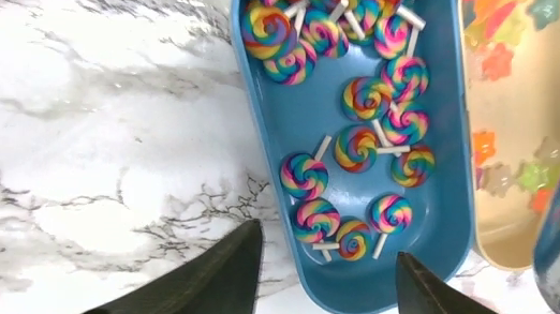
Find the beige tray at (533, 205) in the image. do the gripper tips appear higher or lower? Lower.
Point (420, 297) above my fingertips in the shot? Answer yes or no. No.
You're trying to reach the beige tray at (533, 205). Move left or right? right
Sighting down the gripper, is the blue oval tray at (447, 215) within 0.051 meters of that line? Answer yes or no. No.
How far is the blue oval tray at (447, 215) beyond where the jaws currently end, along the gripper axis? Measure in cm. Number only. 7.9
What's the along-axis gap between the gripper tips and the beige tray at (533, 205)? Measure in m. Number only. 0.107
